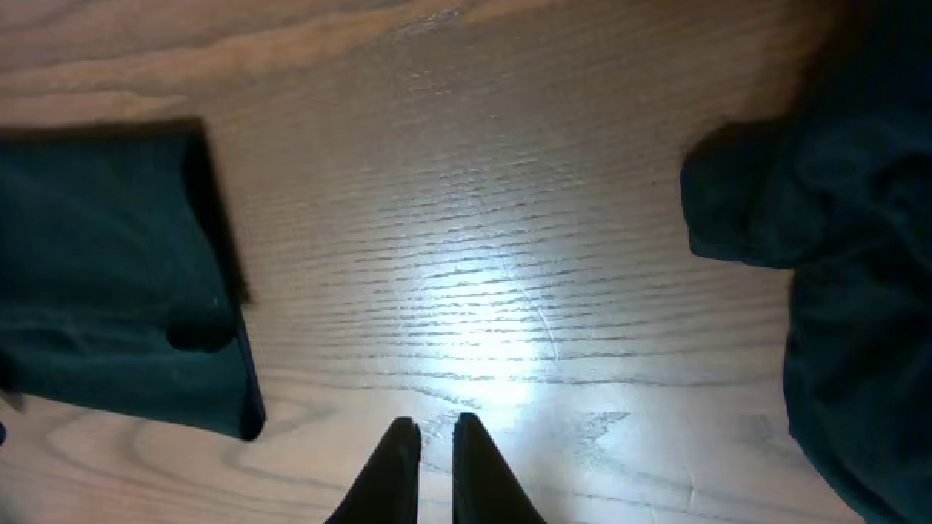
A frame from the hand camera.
What's the approach distance from the fingertips to the black shirt at (94, 281), in m? Just the number.
0.188
Estimate how far the black shirt at (94, 281) sits to the left or right of the gripper tips. Answer in m.
left by 0.201
